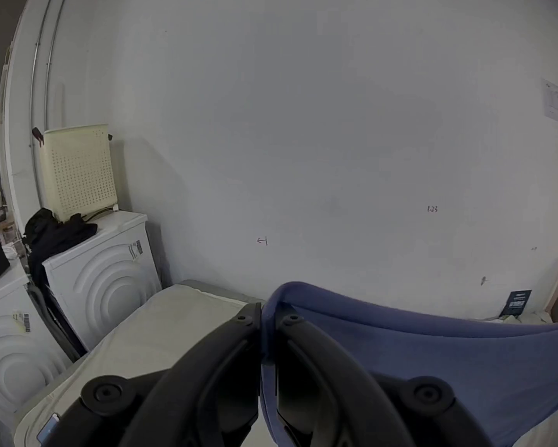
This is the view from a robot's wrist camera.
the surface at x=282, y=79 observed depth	659mm.
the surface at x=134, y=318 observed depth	744mm.
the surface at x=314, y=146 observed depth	714mm.
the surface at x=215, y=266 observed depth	1055mm.
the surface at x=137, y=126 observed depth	938mm.
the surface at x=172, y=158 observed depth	925mm.
